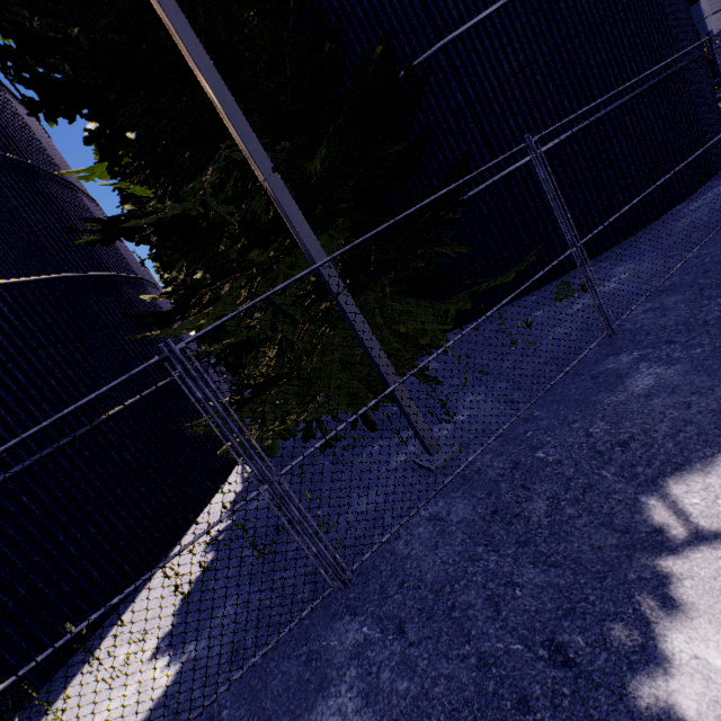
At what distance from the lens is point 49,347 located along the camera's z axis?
705 centimetres

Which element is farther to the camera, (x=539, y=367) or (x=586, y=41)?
(x=586, y=41)

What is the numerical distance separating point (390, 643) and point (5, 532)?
6.36 metres

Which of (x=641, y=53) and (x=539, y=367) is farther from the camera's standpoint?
(x=641, y=53)

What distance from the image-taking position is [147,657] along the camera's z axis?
473cm

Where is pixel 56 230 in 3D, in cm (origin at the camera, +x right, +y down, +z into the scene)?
(-720, -308, 855)

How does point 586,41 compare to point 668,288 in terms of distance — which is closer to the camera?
point 668,288

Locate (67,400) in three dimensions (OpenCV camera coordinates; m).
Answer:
(-5.65, 0.77, 6.95)

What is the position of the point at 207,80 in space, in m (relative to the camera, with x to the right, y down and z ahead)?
(-1.67, -3.07, 3.95)

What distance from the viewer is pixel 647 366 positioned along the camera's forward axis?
14.6ft

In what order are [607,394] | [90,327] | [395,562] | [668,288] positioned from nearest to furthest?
[395,562]
[607,394]
[668,288]
[90,327]

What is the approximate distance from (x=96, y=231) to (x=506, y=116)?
8.85 meters

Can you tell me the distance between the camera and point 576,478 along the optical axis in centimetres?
377

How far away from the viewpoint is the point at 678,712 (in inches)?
83.6

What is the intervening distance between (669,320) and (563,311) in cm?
229

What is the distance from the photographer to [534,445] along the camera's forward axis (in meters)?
4.31

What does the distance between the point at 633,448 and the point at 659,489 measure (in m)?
0.44

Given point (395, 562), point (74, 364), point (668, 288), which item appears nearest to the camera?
point (395, 562)

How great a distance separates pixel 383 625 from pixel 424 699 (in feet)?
2.28

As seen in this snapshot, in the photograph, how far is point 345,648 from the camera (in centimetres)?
330

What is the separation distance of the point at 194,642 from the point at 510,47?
12324 mm

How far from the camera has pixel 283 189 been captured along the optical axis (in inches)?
168

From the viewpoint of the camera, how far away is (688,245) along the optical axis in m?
6.86
